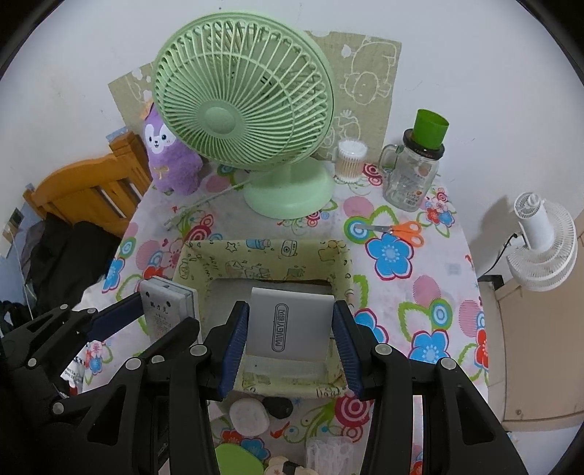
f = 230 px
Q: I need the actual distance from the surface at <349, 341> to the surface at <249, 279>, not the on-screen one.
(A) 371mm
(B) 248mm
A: (B) 248mm
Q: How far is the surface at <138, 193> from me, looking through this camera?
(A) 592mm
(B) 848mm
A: (A) 592mm
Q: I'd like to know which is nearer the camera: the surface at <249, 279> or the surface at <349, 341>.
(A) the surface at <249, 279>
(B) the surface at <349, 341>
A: (B) the surface at <349, 341>
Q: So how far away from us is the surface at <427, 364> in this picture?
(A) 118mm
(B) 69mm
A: (B) 69mm
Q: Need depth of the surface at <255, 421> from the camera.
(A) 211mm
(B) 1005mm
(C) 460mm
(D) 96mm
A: (A) 211mm
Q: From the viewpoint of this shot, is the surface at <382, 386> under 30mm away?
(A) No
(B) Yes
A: (A) No
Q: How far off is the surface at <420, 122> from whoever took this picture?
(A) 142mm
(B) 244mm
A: (B) 244mm
